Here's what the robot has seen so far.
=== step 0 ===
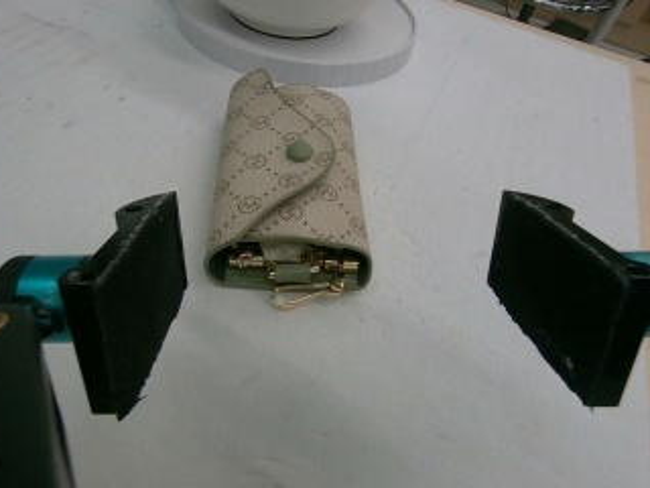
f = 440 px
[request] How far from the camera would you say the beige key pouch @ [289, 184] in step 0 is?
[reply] The depth of the beige key pouch @ [289, 184] in step 0 is 16.0 centimeters.
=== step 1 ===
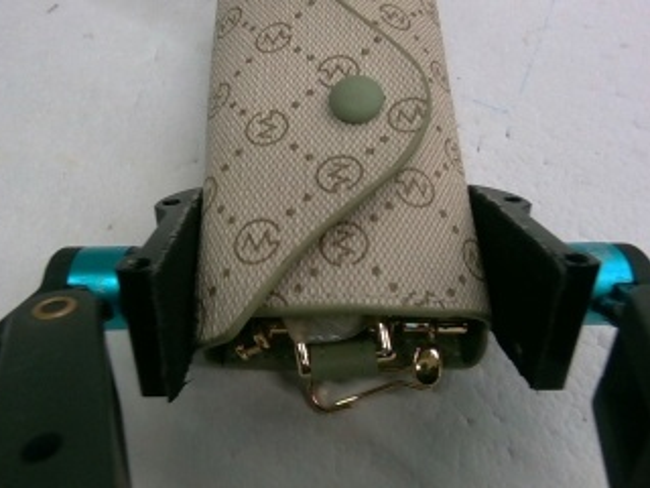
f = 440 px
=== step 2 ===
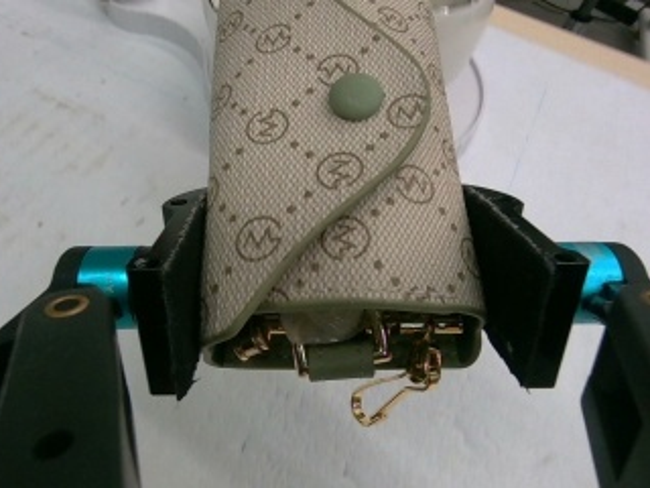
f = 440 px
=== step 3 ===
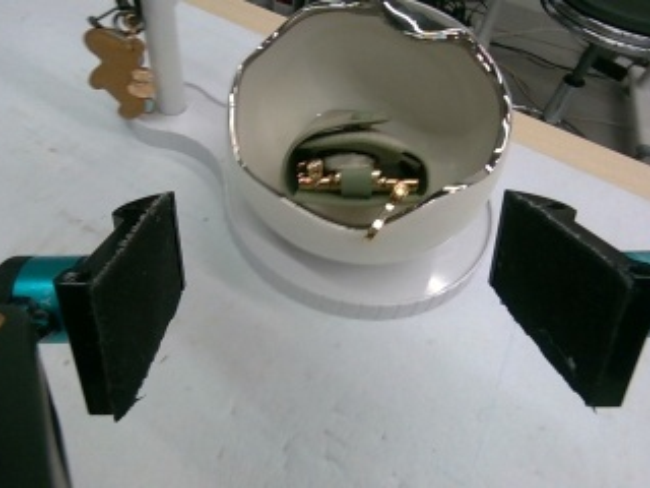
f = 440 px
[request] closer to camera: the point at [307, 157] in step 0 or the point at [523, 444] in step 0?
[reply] Between the point at [307, 157] in step 0 and the point at [523, 444] in step 0, the one that comes first in depth is the point at [523, 444] in step 0.
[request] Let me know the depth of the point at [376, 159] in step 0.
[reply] Relative to the camera, the point at [376, 159] in step 0 sits at a depth of 22.9 centimeters.
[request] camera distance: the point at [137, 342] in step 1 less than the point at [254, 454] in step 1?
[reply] Yep.
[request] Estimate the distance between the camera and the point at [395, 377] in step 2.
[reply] From the lens, the point at [395, 377] in step 2 is about 16.8 centimeters away.
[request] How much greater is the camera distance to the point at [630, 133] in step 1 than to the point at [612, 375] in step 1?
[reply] The distance from the camera to the point at [630, 133] in step 1 exceeds that to the point at [612, 375] in step 1 by 6.3 centimeters.
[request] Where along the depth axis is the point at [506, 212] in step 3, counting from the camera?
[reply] Along the camera's viewing axis, the point at [506, 212] in step 3 is 10.8 centimeters out.
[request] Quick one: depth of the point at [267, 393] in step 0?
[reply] From where the picture was taken, the point at [267, 393] in step 0 is about 13.9 centimeters away.
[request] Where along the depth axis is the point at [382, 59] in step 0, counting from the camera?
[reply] Seen from the camera, the point at [382, 59] in step 0 lies at a depth of 27.7 centimeters.
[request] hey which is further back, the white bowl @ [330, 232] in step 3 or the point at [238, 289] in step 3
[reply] Of the white bowl @ [330, 232] in step 3 and the point at [238, 289] in step 3, the camera is farther from the point at [238, 289] in step 3.
